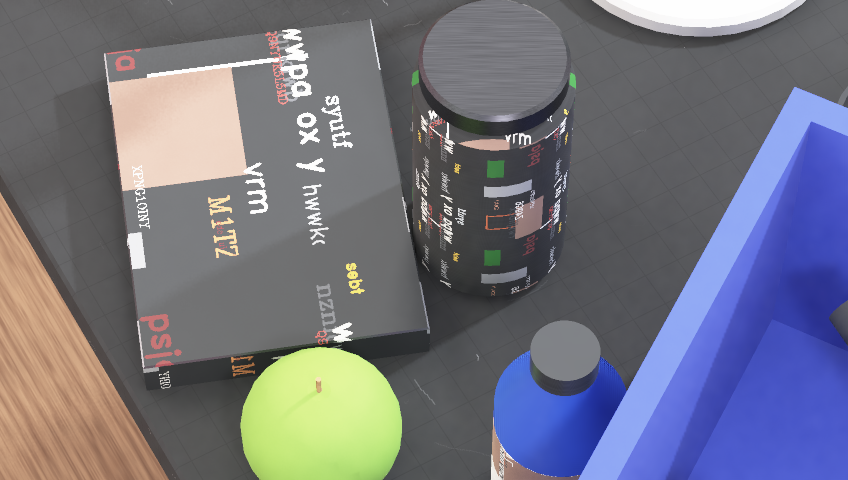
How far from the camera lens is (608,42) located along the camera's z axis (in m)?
1.479

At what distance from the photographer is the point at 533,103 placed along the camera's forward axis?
1.272m

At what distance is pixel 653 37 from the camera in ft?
4.859

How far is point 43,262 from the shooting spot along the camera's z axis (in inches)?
56.38

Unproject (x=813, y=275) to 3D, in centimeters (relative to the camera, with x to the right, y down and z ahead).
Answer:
(18.4, 1.7, 133.7)

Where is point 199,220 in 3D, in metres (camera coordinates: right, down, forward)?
(-0.110, -0.010, 1.392)

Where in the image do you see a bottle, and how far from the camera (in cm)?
(553, 406), 121.8 cm

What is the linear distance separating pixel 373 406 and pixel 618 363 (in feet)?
0.475

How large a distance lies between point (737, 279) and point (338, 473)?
203mm

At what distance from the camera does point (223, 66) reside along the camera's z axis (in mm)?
1443

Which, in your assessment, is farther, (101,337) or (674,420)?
(101,337)

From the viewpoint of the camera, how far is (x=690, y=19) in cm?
147.0

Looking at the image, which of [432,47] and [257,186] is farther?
[257,186]

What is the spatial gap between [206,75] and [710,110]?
0.849 feet

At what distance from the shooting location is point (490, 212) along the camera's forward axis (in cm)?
132.5

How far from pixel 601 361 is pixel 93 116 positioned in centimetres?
34.7

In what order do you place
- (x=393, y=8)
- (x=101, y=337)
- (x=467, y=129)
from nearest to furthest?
(x=467, y=129) → (x=101, y=337) → (x=393, y=8)

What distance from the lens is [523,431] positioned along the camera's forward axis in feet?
4.034
